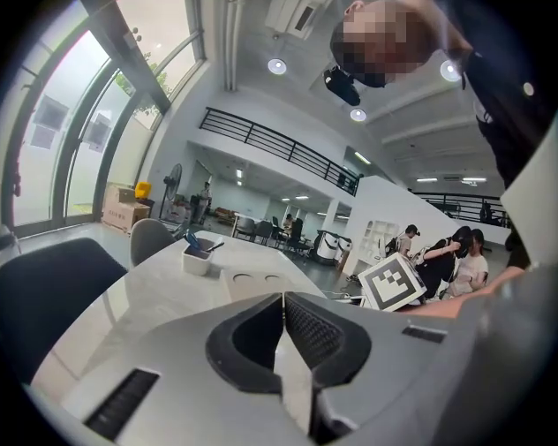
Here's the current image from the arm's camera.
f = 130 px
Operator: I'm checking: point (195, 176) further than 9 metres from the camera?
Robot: No.
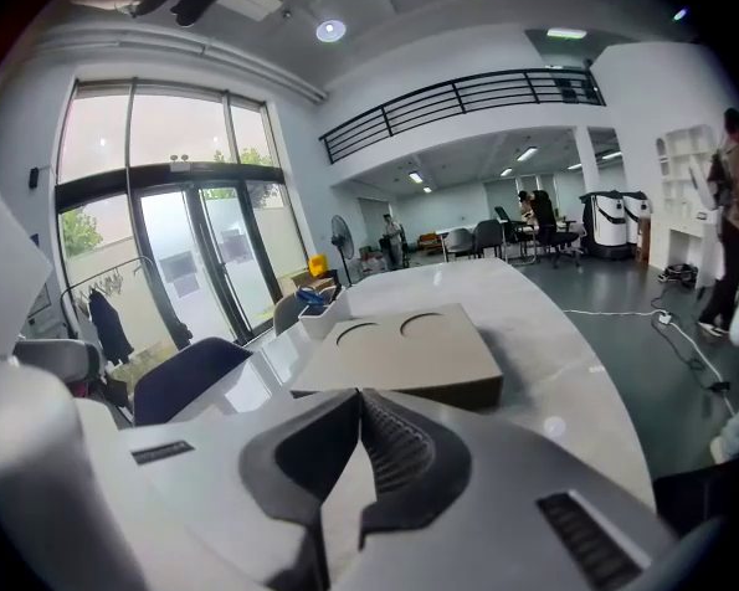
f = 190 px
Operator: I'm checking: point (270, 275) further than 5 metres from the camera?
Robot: No.
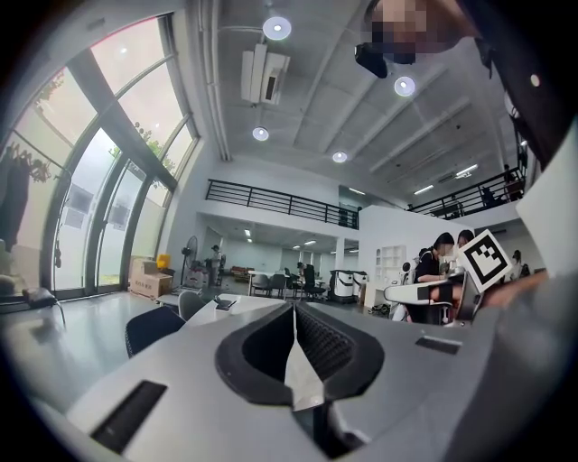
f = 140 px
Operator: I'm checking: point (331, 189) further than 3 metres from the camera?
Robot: Yes.
